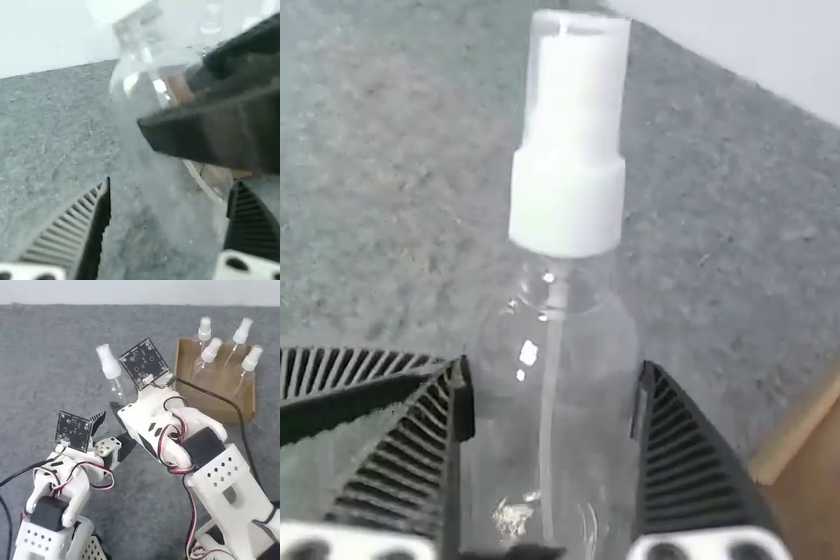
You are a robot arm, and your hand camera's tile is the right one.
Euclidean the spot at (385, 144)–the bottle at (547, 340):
33.5 centimetres.
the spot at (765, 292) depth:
38.8 centimetres.
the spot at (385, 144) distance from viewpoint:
40.9 centimetres.
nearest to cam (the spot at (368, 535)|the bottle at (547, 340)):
The spot at (368, 535).
